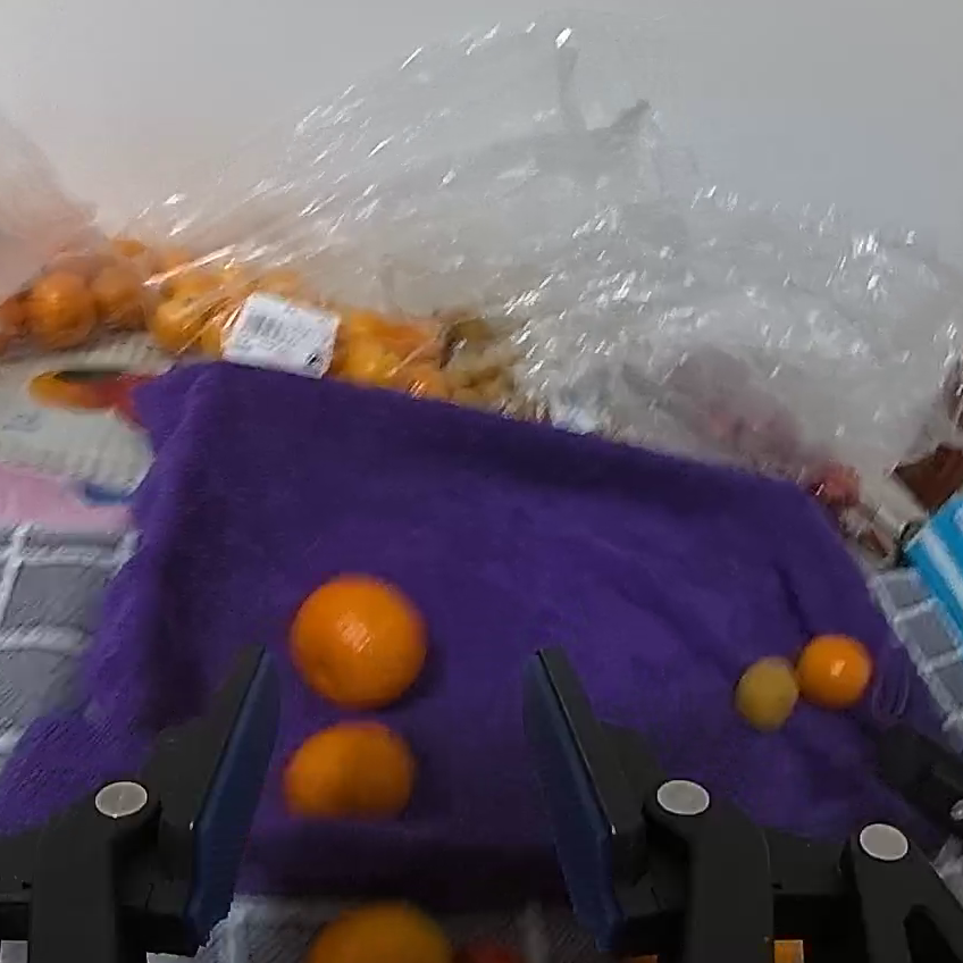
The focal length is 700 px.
the large round orange at (x=358, y=641) measured width = 1.6 inches
farther one between the smaller orange at (x=348, y=769) and the fuzzy purple towel = The fuzzy purple towel
camera range to the large round orange at (x=358, y=641) = 7.7 inches
